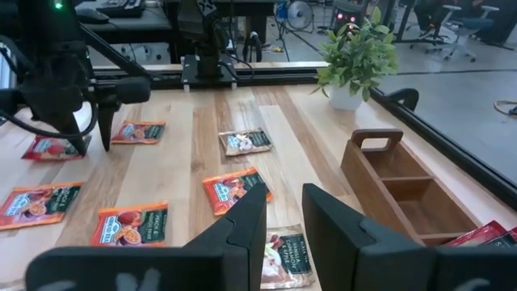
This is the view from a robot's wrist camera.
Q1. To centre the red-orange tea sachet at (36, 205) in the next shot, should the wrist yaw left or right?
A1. left

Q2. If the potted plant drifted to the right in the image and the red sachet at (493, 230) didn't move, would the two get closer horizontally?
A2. yes

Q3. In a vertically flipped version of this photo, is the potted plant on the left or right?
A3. right

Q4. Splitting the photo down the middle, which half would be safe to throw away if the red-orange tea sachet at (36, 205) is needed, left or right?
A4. right

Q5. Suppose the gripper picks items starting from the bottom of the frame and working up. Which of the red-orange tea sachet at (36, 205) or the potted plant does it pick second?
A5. the potted plant

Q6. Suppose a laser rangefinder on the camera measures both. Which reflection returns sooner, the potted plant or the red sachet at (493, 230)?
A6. the red sachet

